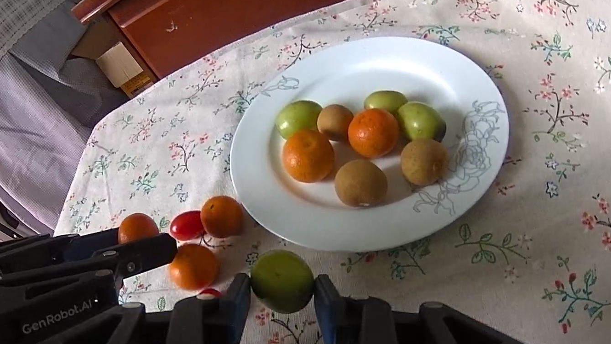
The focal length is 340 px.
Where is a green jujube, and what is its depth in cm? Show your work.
Location: (281, 281)
Edges: (257, 258), (307, 304)
Apparent span = sqrt((307 - 257)**2 + (304 - 258)**2) = 68 px
True span ~ 2.9 cm
Distance from the camera = focal length * true span / apparent span = 340 * 2.9 / 68 = 14.5 cm
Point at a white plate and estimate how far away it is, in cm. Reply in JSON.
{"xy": [481, 87], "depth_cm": 20.2}
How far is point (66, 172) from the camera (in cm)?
57.7
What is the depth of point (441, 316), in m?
0.078
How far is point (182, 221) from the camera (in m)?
0.240
